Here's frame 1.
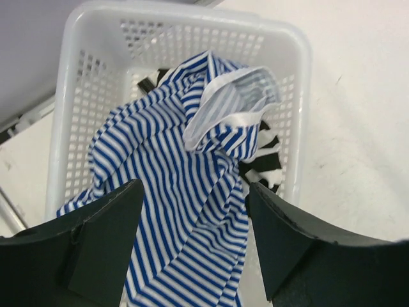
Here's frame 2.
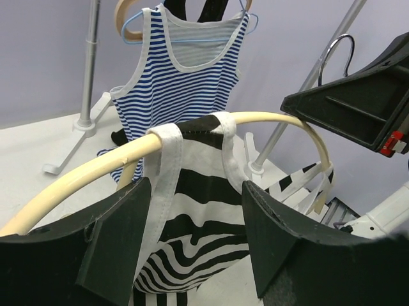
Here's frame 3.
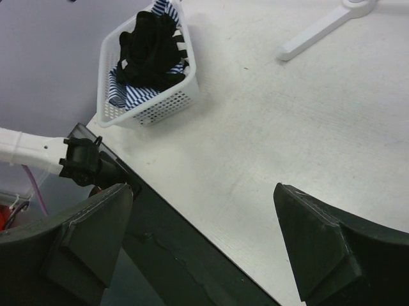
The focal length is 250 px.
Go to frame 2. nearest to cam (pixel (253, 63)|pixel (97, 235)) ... pixel (97, 235)
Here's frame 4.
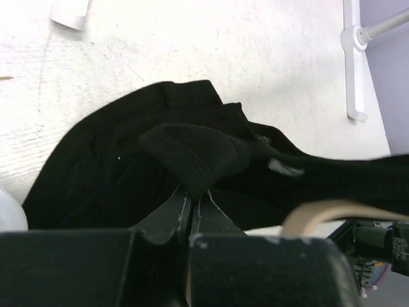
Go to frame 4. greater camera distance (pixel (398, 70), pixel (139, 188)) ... pixel (398, 70)
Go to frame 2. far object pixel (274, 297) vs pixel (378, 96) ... pixel (378, 96)
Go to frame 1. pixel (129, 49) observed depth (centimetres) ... 33.0
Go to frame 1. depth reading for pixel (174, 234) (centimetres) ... 26.5
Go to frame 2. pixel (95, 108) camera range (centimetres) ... 74.5
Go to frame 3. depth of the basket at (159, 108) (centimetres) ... 56.9
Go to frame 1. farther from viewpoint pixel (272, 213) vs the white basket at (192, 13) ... white basket at (192, 13)
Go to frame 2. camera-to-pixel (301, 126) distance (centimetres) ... 22.7
